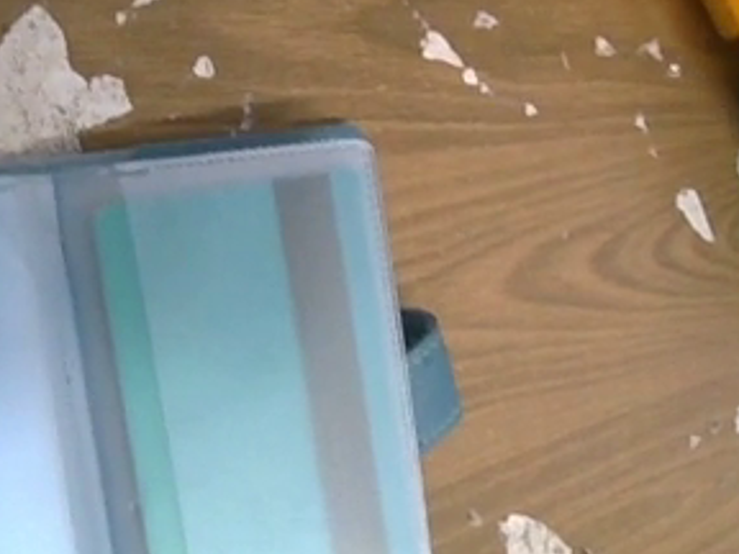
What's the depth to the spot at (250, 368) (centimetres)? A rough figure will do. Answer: 18 centimetres.
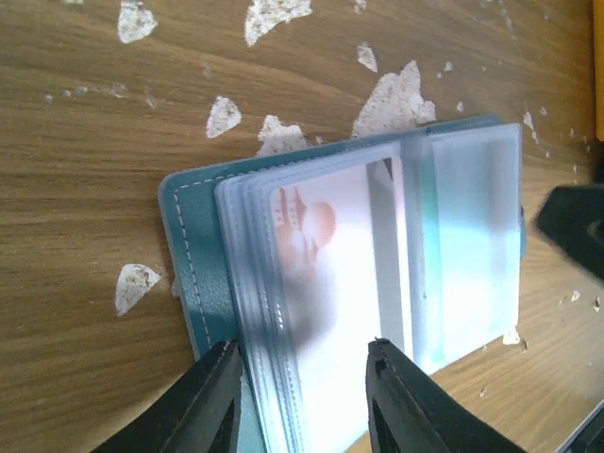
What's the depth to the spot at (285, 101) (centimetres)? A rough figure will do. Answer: 11 centimetres.
